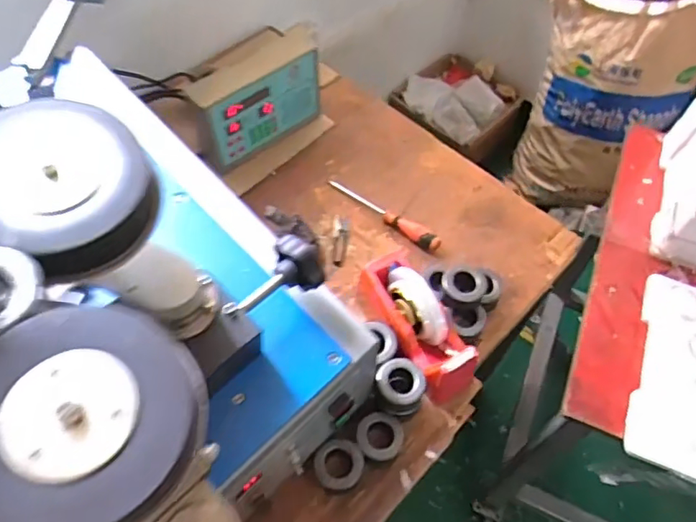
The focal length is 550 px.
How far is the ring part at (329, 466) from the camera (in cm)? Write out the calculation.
Edge pixels: (339, 438), (339, 492)
Real size across the view ≈ 6.7 cm
Size in pixels = 492 − 438 = 54 px
Distance = focal length × real size / size in pixels = 550 × 6.7 / 54 = 68.2 cm
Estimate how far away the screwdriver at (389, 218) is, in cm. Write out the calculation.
Edge pixels: (330, 179), (434, 251)
Real size across the view ≈ 20.9 cm
Size in pixels = √((434 − 330)² + (251 − 179)²) = 126 px
Distance = focal length × real size / size in pixels = 550 × 20.9 / 126 = 91.2 cm
